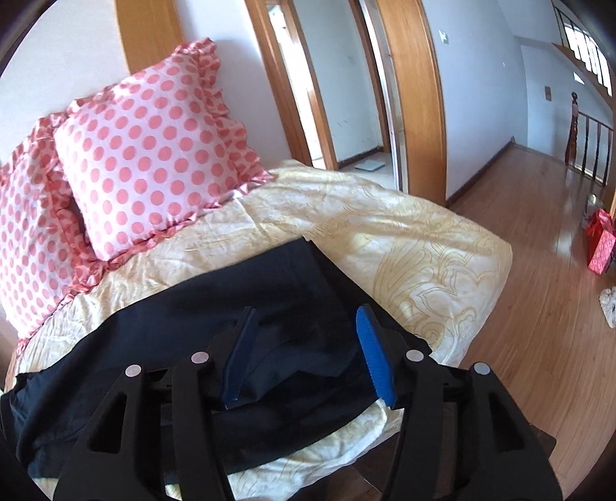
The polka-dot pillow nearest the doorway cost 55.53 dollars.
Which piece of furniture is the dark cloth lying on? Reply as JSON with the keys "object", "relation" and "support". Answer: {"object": "dark cloth", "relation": "on", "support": "bed"}
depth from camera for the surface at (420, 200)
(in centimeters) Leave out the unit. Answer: 27.1
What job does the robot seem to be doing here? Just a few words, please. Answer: Folding a garment
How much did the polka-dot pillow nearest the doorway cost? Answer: It cost 55.53 dollars.
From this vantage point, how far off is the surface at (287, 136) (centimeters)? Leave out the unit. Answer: 65.3
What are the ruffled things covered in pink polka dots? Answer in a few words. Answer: Pillows
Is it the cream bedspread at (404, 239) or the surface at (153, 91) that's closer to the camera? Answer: cream bedspread at (404, 239)
